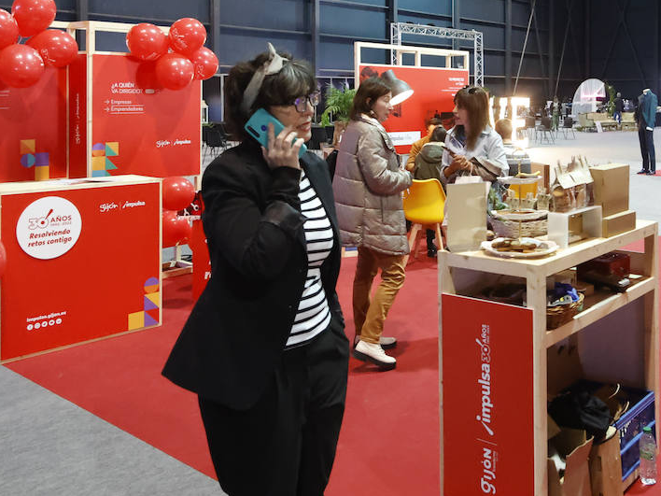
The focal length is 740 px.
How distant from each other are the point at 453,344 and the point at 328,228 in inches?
27.1

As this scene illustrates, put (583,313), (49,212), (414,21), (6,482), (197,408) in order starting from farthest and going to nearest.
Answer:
(414,21) > (49,212) > (197,408) > (6,482) > (583,313)

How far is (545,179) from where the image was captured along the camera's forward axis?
2.60 meters

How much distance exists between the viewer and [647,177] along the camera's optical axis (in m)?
11.3

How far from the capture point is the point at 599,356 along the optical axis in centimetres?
275

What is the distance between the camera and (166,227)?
565cm

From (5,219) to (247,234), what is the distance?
3.04 m

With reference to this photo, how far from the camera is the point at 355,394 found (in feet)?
11.5

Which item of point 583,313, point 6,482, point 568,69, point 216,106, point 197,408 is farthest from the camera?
point 568,69

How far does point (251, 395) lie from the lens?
1577mm

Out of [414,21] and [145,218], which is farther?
[414,21]

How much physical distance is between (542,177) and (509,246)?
51 cm

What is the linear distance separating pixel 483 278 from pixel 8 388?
2.60 metres

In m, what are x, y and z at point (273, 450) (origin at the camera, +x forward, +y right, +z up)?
(1.65, -0.11, -0.43)

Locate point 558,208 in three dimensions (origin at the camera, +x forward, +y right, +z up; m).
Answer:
(2.33, 0.74, 0.13)

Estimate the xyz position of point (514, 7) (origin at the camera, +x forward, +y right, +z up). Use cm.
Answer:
(2236, 577, 755)

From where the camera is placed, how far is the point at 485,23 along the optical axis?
21364 mm

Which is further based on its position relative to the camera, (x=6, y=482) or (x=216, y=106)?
(x=216, y=106)

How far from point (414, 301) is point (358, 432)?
2.05 m

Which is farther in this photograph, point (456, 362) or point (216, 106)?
point (216, 106)

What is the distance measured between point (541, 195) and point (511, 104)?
9.00 metres

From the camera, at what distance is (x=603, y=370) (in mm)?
2742

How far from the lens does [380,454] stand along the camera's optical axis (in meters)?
2.91
